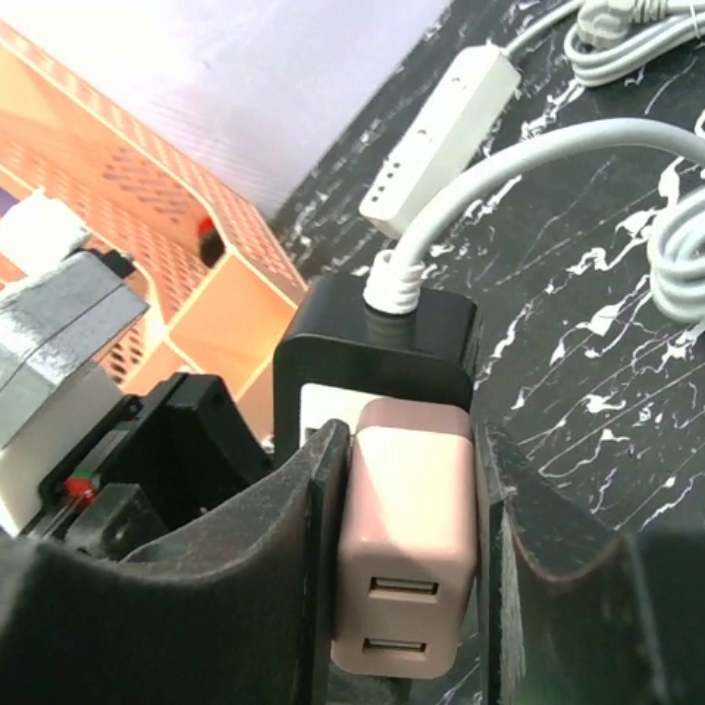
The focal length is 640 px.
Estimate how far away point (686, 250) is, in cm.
27.4
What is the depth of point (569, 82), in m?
0.45
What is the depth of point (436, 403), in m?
0.15
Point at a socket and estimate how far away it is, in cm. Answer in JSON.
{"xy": [429, 157], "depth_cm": 46.6}
